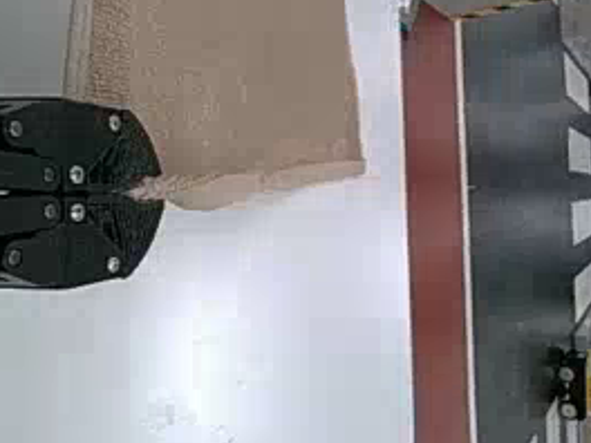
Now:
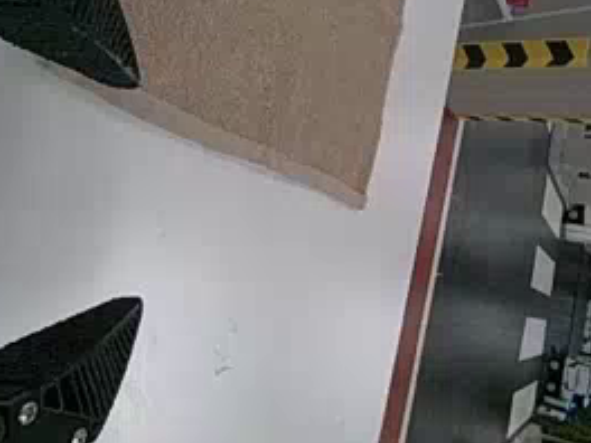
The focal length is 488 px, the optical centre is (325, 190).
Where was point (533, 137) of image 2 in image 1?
[541, 13]
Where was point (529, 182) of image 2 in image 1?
[545, 65]
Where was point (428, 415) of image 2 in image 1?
[491, 323]
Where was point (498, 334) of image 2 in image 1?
[545, 226]
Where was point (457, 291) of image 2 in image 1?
[493, 198]
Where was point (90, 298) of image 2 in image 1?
out of view
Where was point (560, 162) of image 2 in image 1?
[574, 34]
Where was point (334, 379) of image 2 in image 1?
[335, 400]
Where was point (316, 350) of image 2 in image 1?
[300, 382]
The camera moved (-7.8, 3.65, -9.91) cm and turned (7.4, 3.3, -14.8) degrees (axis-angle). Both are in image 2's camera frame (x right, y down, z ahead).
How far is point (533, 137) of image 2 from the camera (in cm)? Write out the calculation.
Same point in image 1: (541, 13)
Lens distortion: small
Without the rotation = (541, 13) rotated by (-7.4, -3.3, 14.8) degrees = (530, 138)
Shift in x = 530 − 533 = -3 px, too small to triangulate
Depth by eye ≈ 544.8 cm
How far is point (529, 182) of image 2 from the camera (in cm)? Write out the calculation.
Same point in image 1: (545, 65)
Lens distortion: small
Without the rotation = (545, 65) rotated by (-7.4, -3.3, 14.8) degrees = (524, 186)
Shift in x = 524 − 529 = -5 px, too small to triangulate
Depth by eye ≈ 543.0 cm
